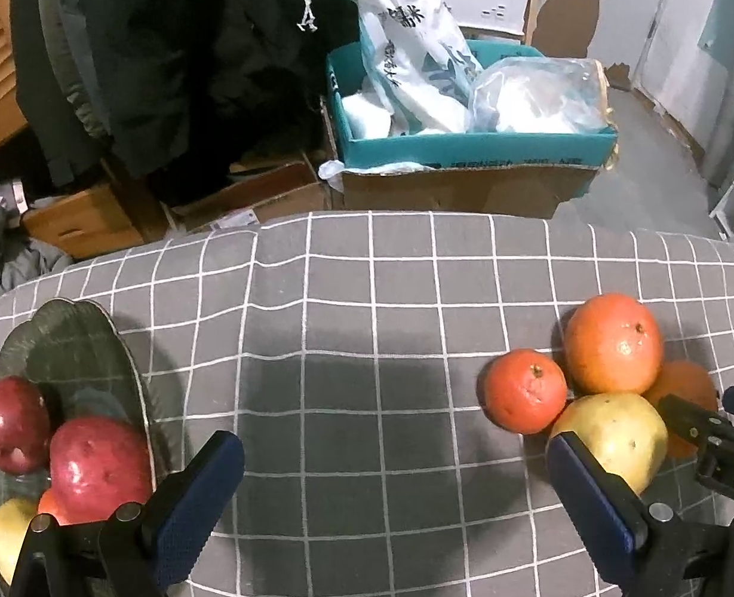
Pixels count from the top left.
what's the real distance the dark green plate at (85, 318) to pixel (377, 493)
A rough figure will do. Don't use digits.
Two hundred twenty-one millimetres

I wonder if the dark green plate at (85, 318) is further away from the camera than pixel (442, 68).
No

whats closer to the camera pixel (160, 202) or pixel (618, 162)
Pixel (160, 202)

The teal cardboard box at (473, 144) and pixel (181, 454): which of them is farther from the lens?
The teal cardboard box at (473, 144)

